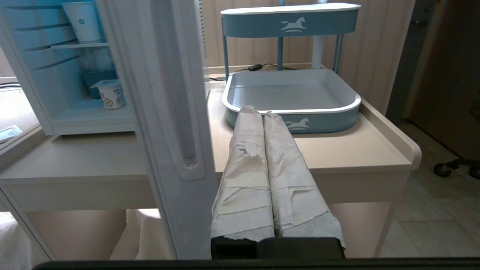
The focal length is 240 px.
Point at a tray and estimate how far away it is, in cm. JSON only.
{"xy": [307, 95], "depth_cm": 75.7}
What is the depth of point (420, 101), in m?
2.253
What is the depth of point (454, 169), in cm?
172.4
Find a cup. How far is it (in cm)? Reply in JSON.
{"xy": [80, 10], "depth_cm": 57.9}
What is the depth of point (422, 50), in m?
2.045
